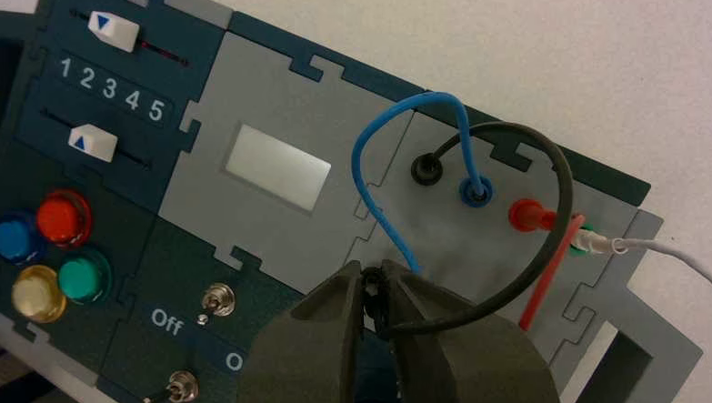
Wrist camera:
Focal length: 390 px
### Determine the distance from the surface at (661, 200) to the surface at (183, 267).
27.3 centimeters

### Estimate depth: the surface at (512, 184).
16.5 centimeters

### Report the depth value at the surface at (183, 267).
19.7 centimeters

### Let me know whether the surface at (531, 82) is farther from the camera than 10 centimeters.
Yes

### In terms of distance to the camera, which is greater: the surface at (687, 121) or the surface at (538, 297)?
The surface at (687, 121)

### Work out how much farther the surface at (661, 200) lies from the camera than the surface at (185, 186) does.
3.5 centimeters

